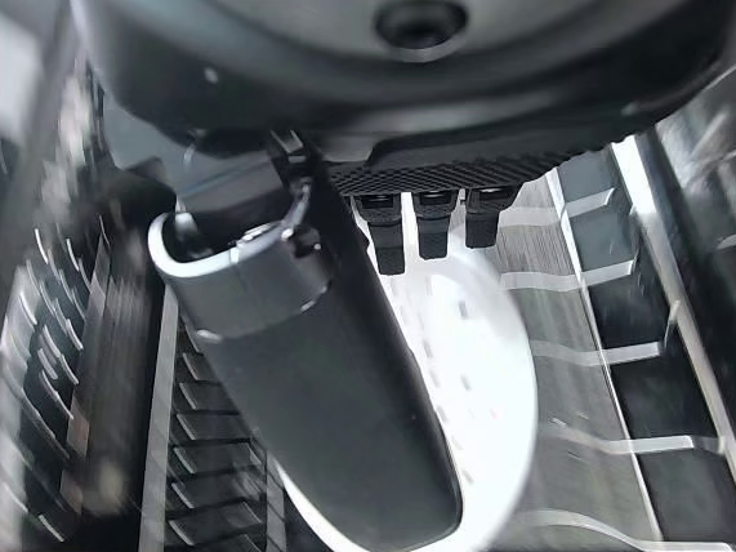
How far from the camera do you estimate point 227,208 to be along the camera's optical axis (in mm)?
64

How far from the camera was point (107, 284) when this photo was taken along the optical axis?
0.284 m

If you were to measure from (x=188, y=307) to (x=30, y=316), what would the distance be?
0.248 m

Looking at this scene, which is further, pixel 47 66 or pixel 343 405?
pixel 47 66

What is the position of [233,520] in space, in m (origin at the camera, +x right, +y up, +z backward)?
(-0.100, -0.183, -0.290)

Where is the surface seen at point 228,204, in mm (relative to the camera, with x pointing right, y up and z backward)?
(-22, 11, -64)

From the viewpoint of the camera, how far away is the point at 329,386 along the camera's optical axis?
0.249 feet

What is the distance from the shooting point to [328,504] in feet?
0.307

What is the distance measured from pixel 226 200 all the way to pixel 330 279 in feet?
0.069

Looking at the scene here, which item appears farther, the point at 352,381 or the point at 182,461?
the point at 182,461

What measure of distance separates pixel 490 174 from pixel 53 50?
0.355 m

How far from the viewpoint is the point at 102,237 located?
29.0cm

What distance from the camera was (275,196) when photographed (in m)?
0.064

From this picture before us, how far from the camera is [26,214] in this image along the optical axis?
0.836 feet

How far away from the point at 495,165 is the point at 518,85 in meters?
0.029

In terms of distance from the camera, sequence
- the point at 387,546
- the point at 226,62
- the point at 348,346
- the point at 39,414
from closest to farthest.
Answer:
the point at 226,62, the point at 348,346, the point at 387,546, the point at 39,414

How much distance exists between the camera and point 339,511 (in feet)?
0.312

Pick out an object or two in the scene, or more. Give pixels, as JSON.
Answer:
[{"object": "plate", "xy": [493, 392]}]
